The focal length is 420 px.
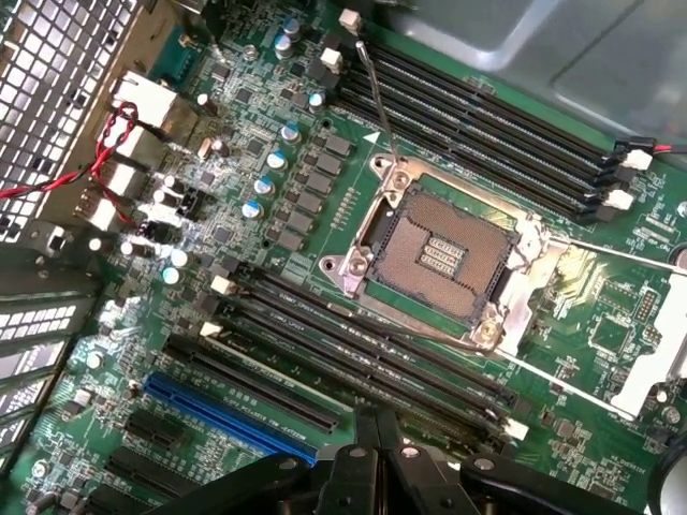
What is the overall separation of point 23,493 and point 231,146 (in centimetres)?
19.8

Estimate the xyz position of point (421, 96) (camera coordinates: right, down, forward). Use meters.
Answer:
(0.038, -0.081, 0.204)

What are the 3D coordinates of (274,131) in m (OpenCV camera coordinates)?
(-0.034, -0.065, 0.209)

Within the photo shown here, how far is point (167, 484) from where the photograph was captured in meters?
0.199

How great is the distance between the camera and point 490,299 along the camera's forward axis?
20.5cm

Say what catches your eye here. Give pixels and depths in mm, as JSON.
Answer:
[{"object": "open CPU socket", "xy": [446, 253], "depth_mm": 207}]

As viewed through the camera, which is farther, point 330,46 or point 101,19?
point 330,46

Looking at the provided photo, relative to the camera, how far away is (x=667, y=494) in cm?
16.6

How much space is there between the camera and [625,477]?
0.665 feet

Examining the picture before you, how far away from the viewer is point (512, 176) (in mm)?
203

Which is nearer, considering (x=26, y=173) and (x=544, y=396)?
(x=26, y=173)

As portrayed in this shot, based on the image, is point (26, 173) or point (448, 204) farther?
point (448, 204)

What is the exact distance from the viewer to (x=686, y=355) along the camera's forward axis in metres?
0.150

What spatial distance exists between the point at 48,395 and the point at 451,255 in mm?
210

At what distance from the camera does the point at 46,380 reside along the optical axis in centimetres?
20.1

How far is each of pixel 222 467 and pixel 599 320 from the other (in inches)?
7.80

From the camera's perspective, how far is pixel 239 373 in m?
0.196

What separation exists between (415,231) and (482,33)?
3.70 inches
